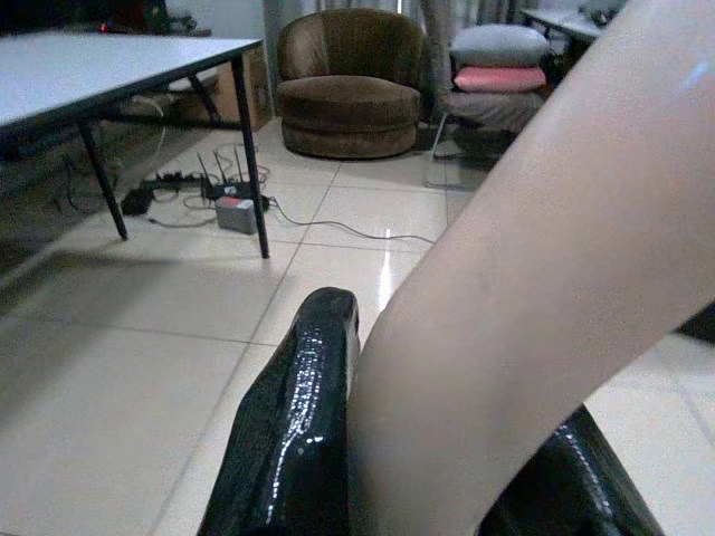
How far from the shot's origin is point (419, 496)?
6.0 centimetres

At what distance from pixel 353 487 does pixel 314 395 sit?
0.017m

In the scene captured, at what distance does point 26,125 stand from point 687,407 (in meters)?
1.300

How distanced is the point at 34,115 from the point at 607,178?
2.474 ft

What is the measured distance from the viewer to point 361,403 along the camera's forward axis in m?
0.064

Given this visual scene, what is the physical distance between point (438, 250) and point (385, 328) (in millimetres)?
14

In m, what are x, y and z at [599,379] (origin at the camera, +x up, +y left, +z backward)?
(-0.015, -0.031, -0.058)

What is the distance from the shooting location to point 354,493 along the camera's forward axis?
65mm

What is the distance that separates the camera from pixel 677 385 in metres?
1.010

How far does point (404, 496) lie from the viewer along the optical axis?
60 mm

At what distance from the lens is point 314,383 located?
0.061 meters

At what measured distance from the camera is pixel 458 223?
0.215ft

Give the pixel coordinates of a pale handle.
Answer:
(536, 290)

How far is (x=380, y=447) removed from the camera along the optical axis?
0.061 meters

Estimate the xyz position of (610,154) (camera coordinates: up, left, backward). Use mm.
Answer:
(13, -30, -54)
